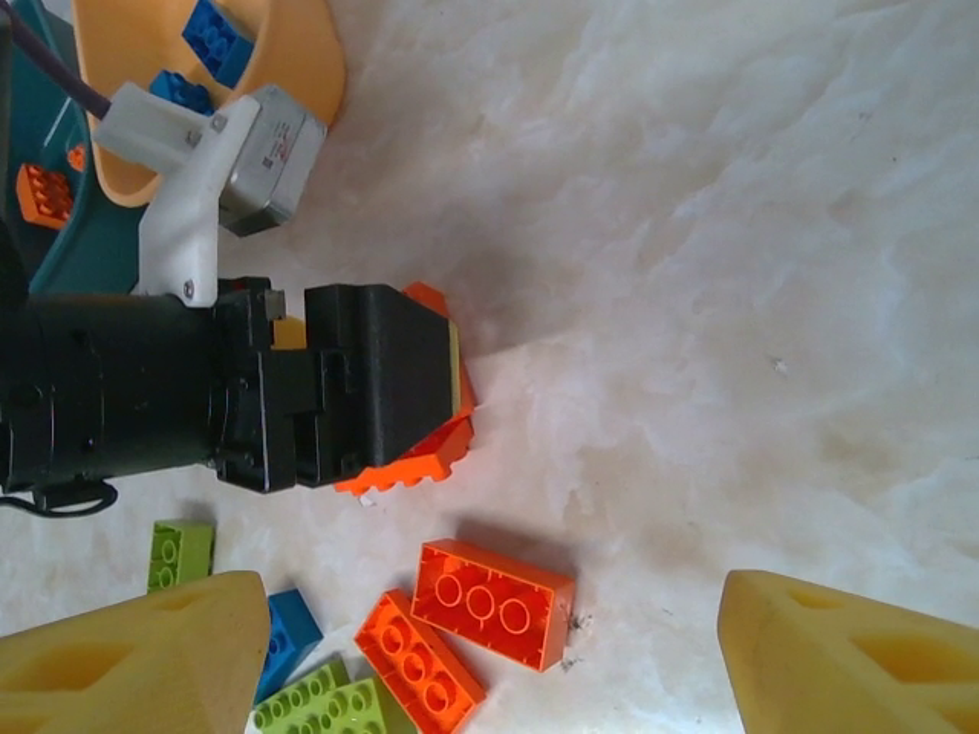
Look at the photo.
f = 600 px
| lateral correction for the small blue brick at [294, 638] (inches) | left 3.8 |
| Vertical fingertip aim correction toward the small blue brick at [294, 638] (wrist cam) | down |
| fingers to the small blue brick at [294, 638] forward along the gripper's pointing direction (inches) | 5.6 |
